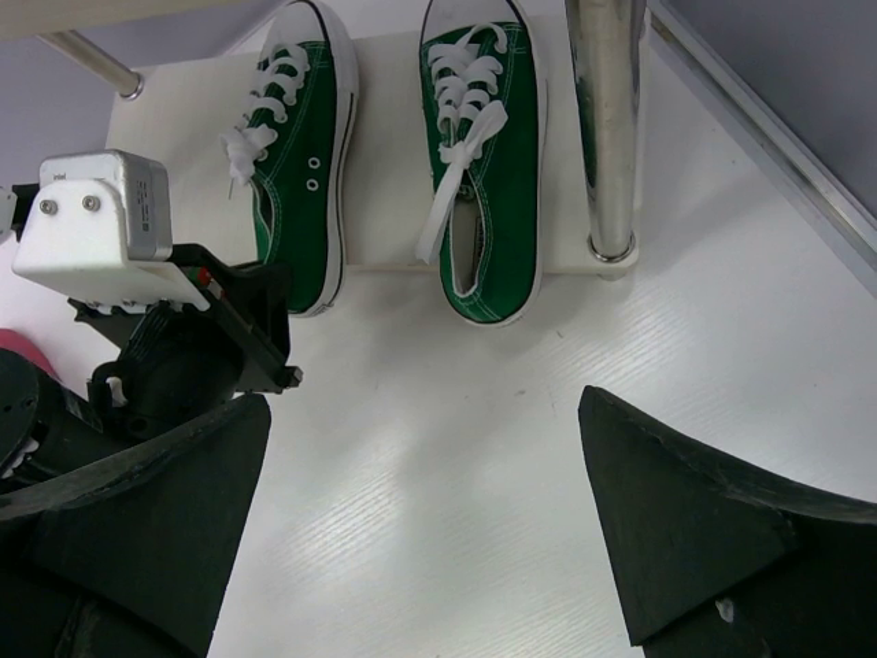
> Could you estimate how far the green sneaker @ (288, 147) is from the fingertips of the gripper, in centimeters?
roughly 28.9 cm
